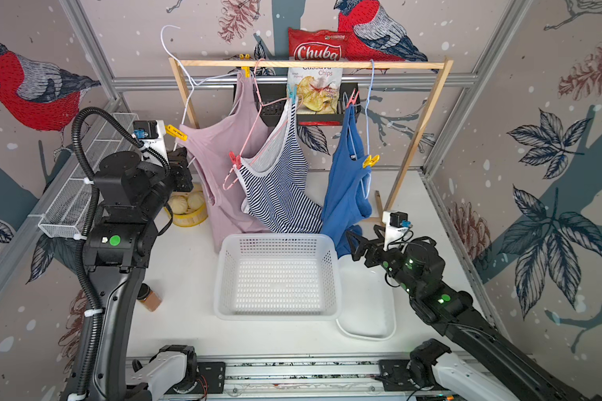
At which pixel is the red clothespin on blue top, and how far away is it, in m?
(353, 99), 0.799 m
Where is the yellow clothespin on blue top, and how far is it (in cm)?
(370, 161), 63.6 cm
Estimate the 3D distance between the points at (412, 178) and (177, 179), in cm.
101.1
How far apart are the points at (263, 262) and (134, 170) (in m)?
0.63
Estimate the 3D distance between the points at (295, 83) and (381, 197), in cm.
55.4
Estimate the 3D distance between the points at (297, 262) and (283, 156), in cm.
35.9
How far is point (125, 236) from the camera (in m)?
0.41
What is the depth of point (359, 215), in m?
0.78
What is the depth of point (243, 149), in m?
0.69
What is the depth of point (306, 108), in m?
0.89
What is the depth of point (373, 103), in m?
1.07
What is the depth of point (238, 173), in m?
0.70
